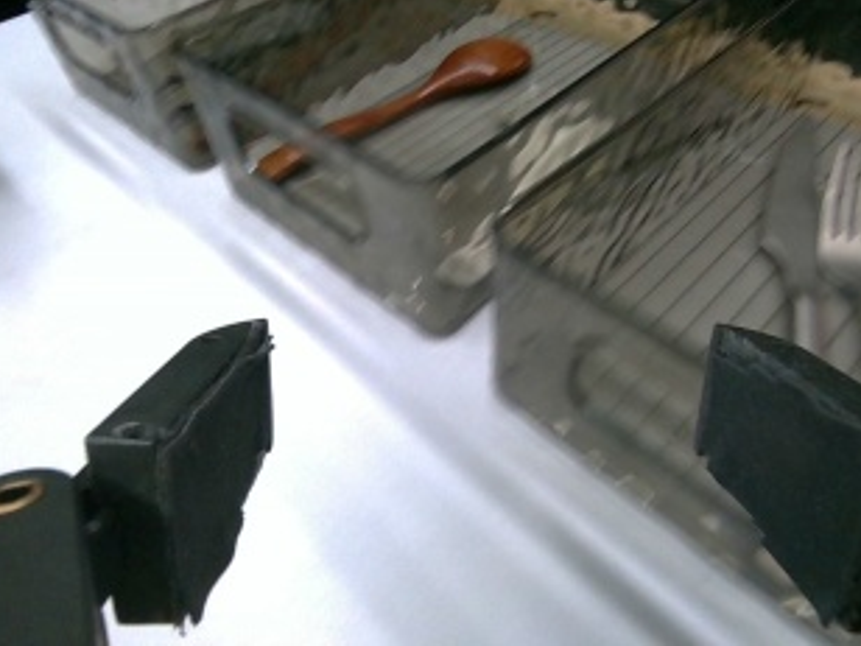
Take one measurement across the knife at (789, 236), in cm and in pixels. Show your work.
True span ≈ 2.2 cm
Endpoints: (761, 237), (817, 236)
Span in the image = √((817 − 761)² + (237 − 236)²) = 56 px
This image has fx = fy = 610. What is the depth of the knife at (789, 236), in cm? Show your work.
Depth = focal length × true span / span in the image = 610 × 2.2 / 56 = 24.0 cm
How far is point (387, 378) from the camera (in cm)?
22.6
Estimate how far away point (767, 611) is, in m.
0.166
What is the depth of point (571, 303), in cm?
15.4
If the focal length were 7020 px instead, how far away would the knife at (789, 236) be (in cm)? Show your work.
Depth = focal length × true span / span in the image = 7020 × 2.2 / 56 = 275.8 cm
